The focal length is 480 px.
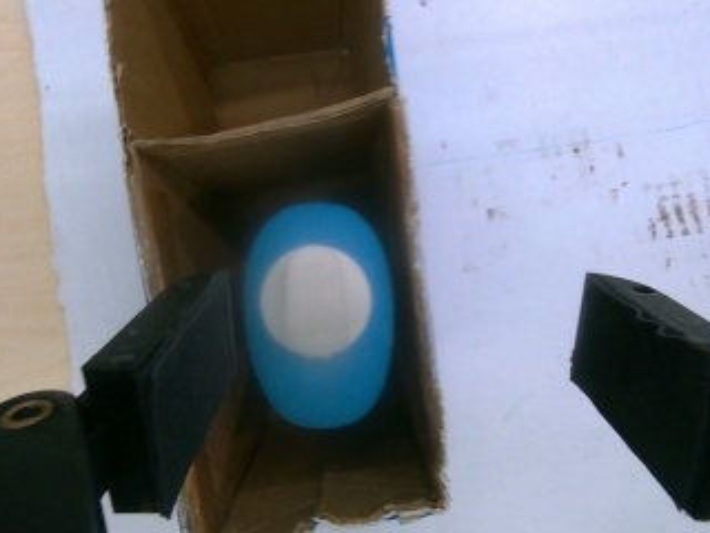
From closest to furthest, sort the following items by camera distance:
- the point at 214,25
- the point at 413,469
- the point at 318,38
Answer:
the point at 413,469
the point at 214,25
the point at 318,38

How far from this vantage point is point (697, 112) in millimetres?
342

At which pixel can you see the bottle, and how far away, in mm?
[322, 312], 141 mm

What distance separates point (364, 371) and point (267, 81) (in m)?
0.244

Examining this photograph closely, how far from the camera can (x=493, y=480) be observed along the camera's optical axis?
0.339 m

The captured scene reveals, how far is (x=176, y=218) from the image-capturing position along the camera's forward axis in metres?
0.201

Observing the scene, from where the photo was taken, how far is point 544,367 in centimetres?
33.9

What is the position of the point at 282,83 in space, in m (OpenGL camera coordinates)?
(-0.050, 0.126, -0.332)

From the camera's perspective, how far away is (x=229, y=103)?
330 millimetres

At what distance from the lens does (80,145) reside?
338 millimetres

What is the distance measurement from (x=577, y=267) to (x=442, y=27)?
0.194 meters

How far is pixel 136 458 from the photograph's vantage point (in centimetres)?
6.9

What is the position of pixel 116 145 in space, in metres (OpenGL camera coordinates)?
(-0.168, 0.085, -0.337)

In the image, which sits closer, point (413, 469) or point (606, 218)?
point (413, 469)

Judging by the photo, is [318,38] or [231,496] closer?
[231,496]

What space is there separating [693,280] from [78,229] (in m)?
0.440

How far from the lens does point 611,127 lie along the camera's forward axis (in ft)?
1.116

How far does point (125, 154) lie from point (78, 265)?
0.215 m
